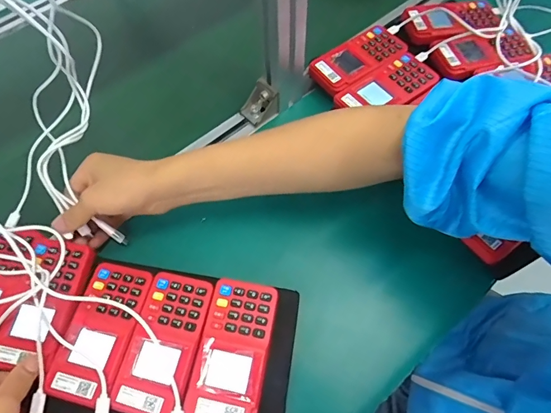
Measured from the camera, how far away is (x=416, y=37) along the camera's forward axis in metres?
0.51

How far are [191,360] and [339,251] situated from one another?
200mm

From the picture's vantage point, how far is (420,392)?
44.6 centimetres

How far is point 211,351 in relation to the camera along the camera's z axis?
0.34 metres

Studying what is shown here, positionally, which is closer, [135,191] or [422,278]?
[135,191]

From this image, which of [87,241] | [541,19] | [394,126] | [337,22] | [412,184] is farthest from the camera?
[337,22]

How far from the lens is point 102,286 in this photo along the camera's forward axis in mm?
372

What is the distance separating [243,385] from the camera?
1.083 ft

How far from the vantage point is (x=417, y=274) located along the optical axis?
0.44 meters

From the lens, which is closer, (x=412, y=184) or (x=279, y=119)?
(x=412, y=184)

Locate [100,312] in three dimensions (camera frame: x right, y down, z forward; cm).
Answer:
(-16.5, 9.9, 36.0)

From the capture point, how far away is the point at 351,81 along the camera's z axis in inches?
18.70

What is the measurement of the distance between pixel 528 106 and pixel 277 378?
0.946ft

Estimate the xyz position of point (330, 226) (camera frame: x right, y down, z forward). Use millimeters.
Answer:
(60, 21, 441)

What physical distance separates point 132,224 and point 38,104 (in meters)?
0.17

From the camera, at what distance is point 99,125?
0.76 metres

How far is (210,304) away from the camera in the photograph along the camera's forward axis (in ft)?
1.20

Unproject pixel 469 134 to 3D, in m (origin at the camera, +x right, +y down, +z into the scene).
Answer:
(0.138, -0.052, 0.285)

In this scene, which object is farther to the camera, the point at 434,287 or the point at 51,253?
the point at 434,287

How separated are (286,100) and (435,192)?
0.26 metres

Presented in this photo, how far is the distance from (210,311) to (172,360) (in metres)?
0.05

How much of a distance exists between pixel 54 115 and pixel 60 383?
0.931ft

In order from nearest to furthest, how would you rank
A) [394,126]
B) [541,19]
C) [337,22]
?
[394,126], [541,19], [337,22]
